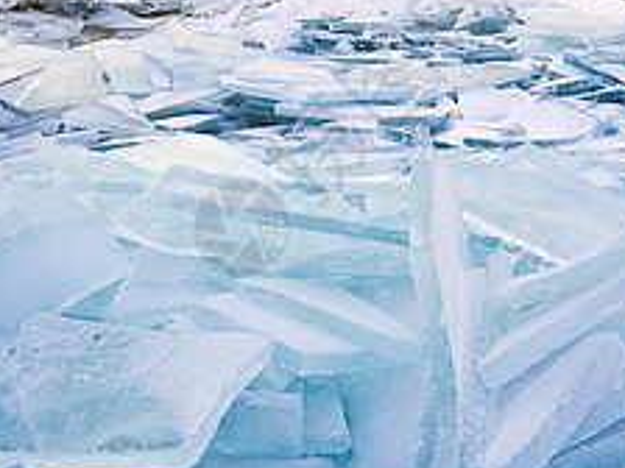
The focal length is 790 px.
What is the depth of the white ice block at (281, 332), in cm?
123.6
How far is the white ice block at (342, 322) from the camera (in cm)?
131.4
